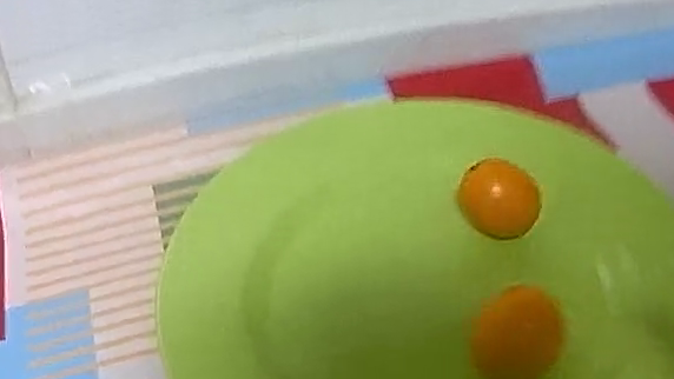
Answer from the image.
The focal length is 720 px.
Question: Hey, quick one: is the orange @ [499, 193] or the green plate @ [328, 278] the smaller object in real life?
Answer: the orange

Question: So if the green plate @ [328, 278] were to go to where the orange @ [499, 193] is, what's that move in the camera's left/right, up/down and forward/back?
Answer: right by 6.8 cm, up by 3.4 cm, forward by 0.0 cm

